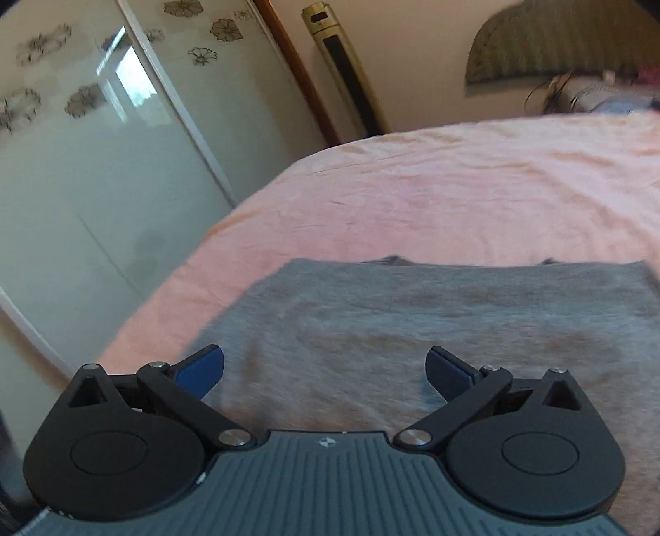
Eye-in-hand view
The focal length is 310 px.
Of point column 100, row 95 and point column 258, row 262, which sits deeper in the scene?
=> Point column 100, row 95
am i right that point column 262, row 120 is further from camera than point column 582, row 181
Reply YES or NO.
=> YES
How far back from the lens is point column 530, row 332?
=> About 7.1 inches
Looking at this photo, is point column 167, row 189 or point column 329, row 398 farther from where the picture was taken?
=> Point column 167, row 189
